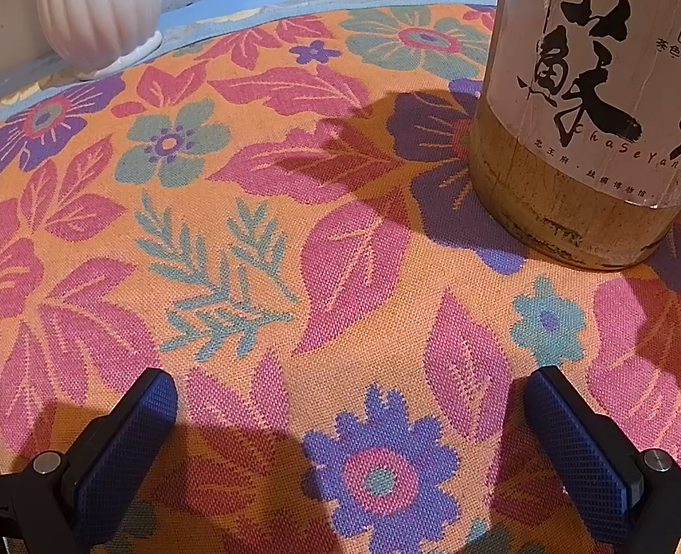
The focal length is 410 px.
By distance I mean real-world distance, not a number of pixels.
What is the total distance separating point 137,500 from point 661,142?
17.2 centimetres

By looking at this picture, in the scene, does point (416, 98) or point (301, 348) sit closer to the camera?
point (301, 348)

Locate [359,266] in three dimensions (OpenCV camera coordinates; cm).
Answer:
(0.6, -0.3, 13.3)

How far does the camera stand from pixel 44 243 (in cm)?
14.1

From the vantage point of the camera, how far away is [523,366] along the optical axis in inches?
4.43

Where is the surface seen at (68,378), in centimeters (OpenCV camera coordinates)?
(-8.9, 3.5, 11.2)

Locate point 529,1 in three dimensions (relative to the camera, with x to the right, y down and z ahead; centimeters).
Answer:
(5.1, -7.2, 8.4)

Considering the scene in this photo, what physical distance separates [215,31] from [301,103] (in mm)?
123

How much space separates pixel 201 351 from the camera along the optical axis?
0.390ft

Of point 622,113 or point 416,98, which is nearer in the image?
point 622,113

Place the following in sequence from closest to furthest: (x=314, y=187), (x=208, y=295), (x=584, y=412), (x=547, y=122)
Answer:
(x=584, y=412) < (x=547, y=122) < (x=208, y=295) < (x=314, y=187)

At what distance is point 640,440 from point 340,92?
191 mm

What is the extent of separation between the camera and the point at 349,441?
10.4 cm

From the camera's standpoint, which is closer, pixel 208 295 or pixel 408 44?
pixel 208 295

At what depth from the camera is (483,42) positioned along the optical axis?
0.221 metres

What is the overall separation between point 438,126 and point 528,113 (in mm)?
70

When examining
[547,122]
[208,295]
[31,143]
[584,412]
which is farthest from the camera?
[31,143]

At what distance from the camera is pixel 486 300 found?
0.125m

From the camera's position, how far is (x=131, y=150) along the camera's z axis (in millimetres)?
170

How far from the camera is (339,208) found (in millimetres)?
147

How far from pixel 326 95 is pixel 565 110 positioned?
0.401 ft

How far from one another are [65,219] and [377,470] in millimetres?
154

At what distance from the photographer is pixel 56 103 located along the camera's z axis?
201mm
